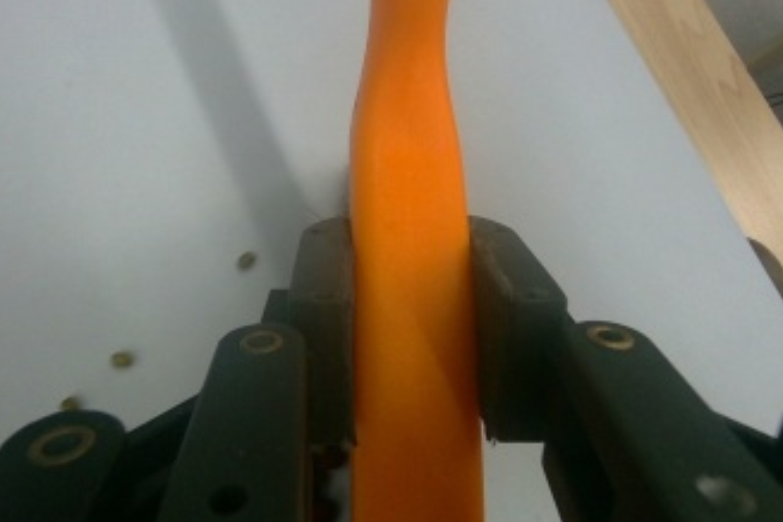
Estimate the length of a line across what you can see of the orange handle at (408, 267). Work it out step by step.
Real span ≈ 1.9 cm
Edge pixels: (358, 268), (468, 267)
Apparent span = √((468 - 358)² + (268 - 267)²) = 110 px
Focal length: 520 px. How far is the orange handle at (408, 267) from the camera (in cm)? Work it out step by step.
Distance from the camera = focal length · real span / apparent span = 520 · 1.9 / 110 = 9.0 cm
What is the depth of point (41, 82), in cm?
14.9
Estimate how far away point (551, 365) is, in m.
0.077
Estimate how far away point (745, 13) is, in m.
1.382
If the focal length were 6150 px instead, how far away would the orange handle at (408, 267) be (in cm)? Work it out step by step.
Distance from the camera = focal length · real span / apparent span = 6150 · 1.9 / 110 = 106.2 cm
